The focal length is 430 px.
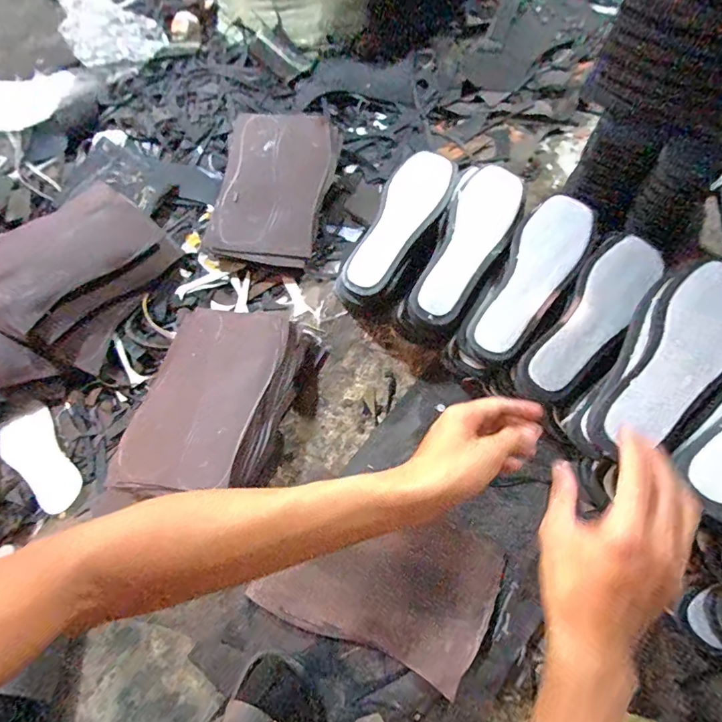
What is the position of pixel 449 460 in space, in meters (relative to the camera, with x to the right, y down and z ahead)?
(0.067, 0.076, 0.330)

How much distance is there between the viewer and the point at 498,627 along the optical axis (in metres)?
0.49

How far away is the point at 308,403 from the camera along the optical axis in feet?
2.04

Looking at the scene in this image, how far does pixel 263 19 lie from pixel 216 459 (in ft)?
2.82

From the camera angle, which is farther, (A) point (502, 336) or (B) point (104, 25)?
(B) point (104, 25)

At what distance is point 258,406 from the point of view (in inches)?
22.01

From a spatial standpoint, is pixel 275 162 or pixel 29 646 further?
pixel 275 162

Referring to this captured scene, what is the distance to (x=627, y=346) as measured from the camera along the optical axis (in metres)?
0.45

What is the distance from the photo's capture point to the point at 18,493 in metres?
0.62

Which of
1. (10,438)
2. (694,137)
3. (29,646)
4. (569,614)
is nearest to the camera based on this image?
(29,646)

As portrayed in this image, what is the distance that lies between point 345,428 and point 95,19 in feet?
3.41

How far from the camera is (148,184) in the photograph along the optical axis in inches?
30.95

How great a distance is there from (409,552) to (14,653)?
1.298ft

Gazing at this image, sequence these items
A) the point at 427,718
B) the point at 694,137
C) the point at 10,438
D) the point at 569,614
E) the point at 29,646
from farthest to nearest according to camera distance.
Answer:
the point at 10,438 → the point at 694,137 → the point at 427,718 → the point at 569,614 → the point at 29,646

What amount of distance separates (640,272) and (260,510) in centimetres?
49.3

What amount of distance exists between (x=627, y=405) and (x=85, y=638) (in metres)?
0.65

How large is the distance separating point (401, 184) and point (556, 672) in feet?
1.78

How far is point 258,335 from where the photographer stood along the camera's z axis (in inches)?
23.86

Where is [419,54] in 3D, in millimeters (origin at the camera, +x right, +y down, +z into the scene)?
(114, -602, 848)

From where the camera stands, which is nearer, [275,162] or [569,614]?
[569,614]

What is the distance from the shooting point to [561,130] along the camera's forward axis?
78.0 cm

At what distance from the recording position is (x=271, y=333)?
0.60 meters

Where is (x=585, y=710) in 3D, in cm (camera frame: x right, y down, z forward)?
(13.9, 21.7, 26.8)
